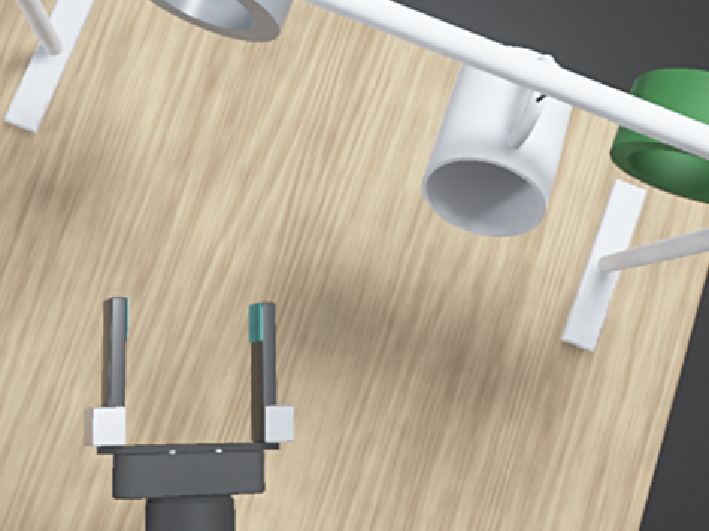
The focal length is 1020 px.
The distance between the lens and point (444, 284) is 37.6 inches.
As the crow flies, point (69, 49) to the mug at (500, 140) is 18.6 inches.
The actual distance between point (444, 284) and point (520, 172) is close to 13.4 inches.
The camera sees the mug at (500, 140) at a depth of 24.7 inches.
